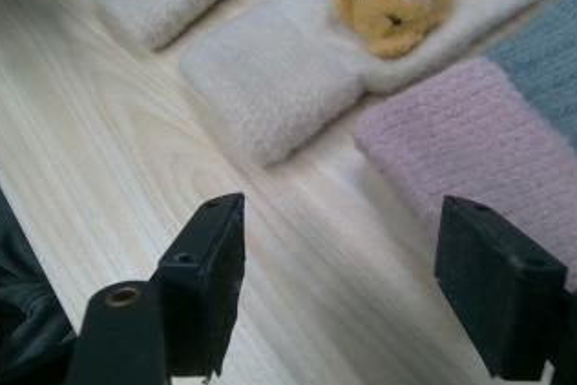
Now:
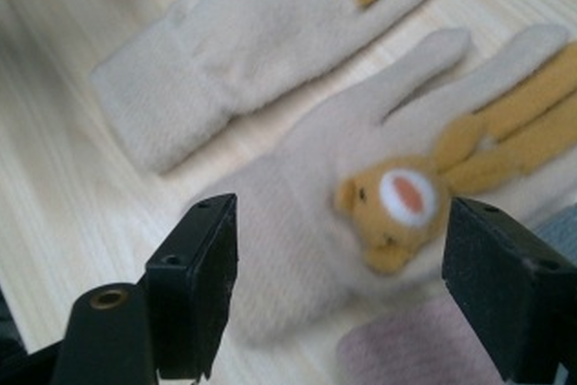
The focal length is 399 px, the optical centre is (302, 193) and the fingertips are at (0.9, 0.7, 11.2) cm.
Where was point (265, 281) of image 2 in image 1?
[269, 85]
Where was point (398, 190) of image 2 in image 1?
out of view
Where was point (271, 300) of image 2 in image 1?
[276, 98]
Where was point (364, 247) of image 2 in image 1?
[369, 42]
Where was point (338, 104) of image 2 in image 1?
out of view
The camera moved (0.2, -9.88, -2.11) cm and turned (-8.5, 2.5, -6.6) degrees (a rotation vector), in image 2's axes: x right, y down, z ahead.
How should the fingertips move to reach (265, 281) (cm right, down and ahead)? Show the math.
Same point in image 1: (269, 85)
Lens distortion: small
With the camera's turn undone = (269, 85) rotated by (8.5, -2.5, 6.6) degrees = (266, 13)
Disparity in y = 13 - 281 = -268 px
Pixels from centre = 13 - 193 = -180 px
Depth = (focal length * move down - pixels from centre * move ahead) / disparity = (399 * (-9.88) - (-180) * (-2.11)) / (-268) = (-3942.12 - 379.8) / (-268) = -4321.92 / (-268) = 16.1 cm
Right of the camera = (x - centre x) * depth / focal length = (265 - 302) * 16.1 / 399 = -1.5 cm
Down from the camera = (y - centre y) * depth / focal length = (281 - 193) * 16.1 / 399 = 3.6 cm
Offset = (right, down, depth) - fingertips = (-1.5, 3.6, 16.1) - (0.9, 0.7, 11.2) = (-2.4, 2.9, 4.9) cm
Between the fingers? no
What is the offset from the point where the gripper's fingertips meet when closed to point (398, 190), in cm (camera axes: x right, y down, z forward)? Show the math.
Same point in image 1: out of view, so can't triangulate
Estimated depth ≈ 15.2 cm
Right of the camera = (x - centre x) * depth / focal length = (398 - 302) * 15.2 / 399 = 3.7 cm
Down from the camera = (y - centre y) * depth / focal length = (190 - 193) * 15.2 / 399 = -0.1 cm
Offset = (right, down, depth) - fingertips = (3.7, -0.1, 15.2) - (0.9, 0.7, 11.2) = (2.8, -0.8, 4.0) cm
Between the fingers? no
